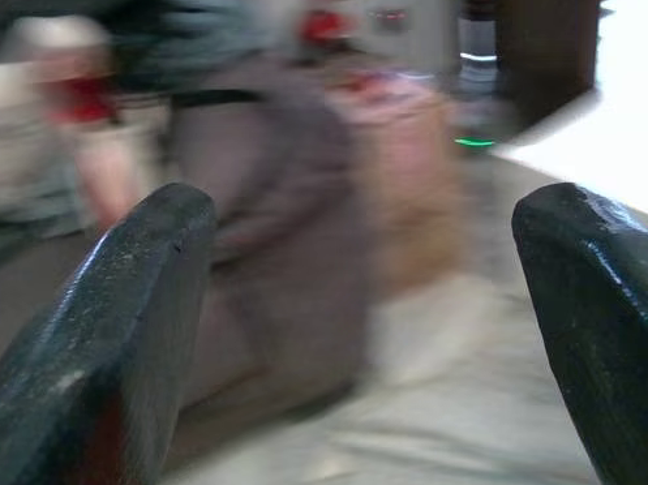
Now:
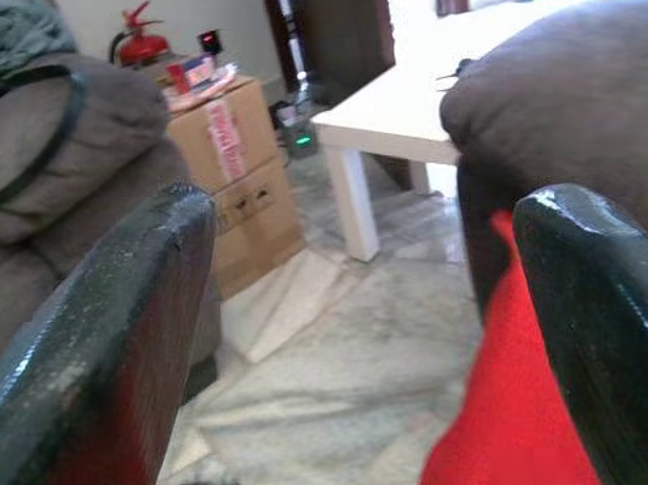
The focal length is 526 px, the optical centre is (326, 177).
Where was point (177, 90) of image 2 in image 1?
[360, 99]
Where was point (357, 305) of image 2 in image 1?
[509, 352]
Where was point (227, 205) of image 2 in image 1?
[394, 223]
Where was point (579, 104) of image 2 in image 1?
out of view
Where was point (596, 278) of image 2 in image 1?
on the gripper
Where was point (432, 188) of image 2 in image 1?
hidden
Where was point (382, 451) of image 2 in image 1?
out of view
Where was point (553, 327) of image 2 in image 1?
on the gripper
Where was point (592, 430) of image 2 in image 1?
on the gripper
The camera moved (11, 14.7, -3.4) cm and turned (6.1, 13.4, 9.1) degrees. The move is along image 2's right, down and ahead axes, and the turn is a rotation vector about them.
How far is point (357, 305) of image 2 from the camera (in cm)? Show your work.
Match in image 1: (509, 352)
Lens distortion: small
With the camera's turn undone = (509, 352) rotated by (-6.1, -13.4, -9.1) degrees = (413, 383)
Parallax in y = 383 - 305 = 78 px
Pixels from centre = 383 - 177 = 206 px
Depth = (focal length * move down - pixels from centre * move ahead) / parallax = (526 * 14.7 - 206 * (-3.4)) / 78 = (7732.2 - (-700.4)) / 78 = 8432.6 / 78 = 108.1 cm
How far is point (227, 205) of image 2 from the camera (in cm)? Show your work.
Match in image 1: (394, 223)
Lens distortion: small
With the camera's turn undone = (394, 223) rotated by (-6.1, -13.4, -9.1) degrees = (282, 278)
Parallax in y = 278 - 205 = 73 px
Pixels from centre = 278 - 177 = 101 px
Depth = (focal length * move down - pixels from centre * move ahead) / parallax = (526 * 14.7 - 101 * (-3.4)) / 73 = (7732.2 - (-343.4)) / 73 = 8075.6 / 73 = 110.6 cm
